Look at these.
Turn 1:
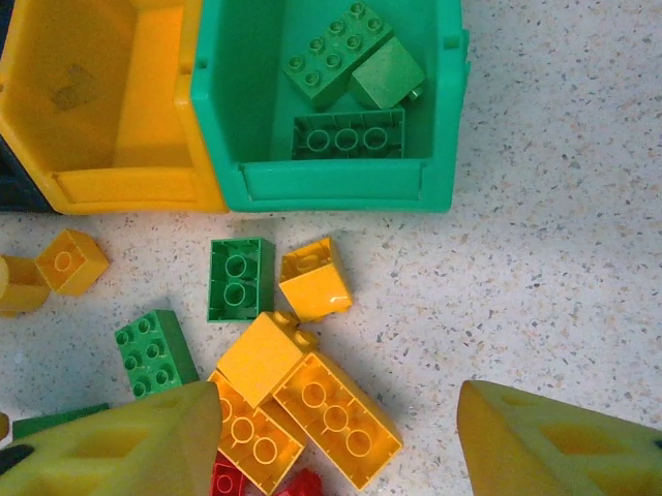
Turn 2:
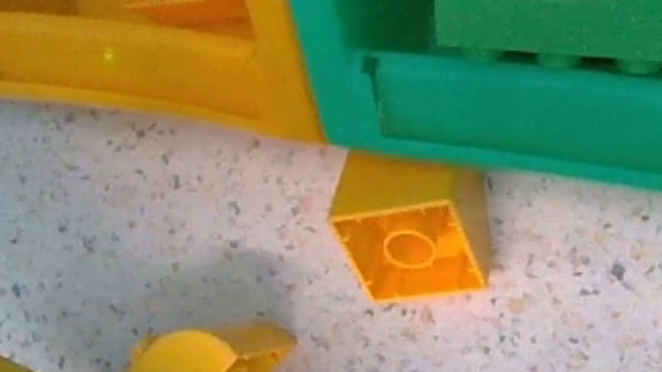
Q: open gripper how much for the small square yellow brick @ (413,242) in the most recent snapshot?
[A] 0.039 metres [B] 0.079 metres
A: [A] 0.039 metres
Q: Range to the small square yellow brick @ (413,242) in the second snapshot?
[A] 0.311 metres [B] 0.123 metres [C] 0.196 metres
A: [C] 0.196 metres
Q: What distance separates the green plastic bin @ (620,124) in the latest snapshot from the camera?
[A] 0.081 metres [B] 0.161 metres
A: [B] 0.161 metres
